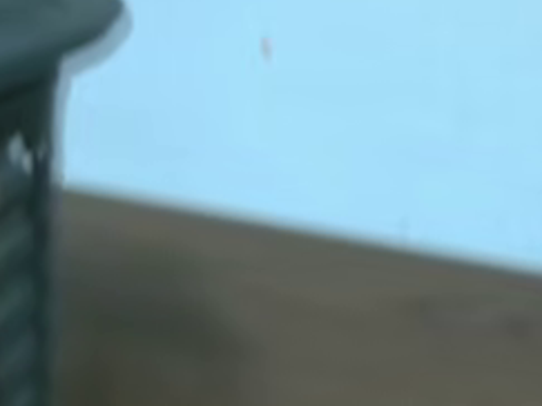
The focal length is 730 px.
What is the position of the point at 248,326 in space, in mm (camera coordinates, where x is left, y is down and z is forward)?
(15, 95, 561)

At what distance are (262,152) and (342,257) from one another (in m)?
0.124

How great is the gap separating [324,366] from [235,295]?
0.113m

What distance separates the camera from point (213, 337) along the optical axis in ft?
1.802

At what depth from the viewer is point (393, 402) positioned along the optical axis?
1.593ft

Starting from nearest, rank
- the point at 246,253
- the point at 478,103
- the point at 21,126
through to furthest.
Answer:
1. the point at 21,126
2. the point at 478,103
3. the point at 246,253

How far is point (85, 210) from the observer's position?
0.721 metres

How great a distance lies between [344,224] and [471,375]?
228 mm

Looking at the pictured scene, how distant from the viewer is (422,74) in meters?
0.622

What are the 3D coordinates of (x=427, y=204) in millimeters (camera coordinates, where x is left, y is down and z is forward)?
(-145, 1, 665)

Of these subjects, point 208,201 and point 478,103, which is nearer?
point 478,103

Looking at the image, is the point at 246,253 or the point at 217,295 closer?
the point at 217,295

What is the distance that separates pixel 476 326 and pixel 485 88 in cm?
20.4

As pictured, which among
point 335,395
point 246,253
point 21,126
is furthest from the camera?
point 246,253

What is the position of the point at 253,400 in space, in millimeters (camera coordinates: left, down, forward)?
(11, 132, 487)

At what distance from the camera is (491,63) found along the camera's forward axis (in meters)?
0.600

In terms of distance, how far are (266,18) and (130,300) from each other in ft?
0.857

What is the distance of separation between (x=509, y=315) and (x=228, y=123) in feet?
1.015

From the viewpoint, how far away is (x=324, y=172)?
0.685 meters

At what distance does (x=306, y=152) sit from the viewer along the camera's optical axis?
2.240 ft

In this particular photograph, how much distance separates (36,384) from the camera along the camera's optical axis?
0.294 m

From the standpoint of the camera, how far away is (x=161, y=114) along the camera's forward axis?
71.4 cm

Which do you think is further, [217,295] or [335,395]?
[217,295]
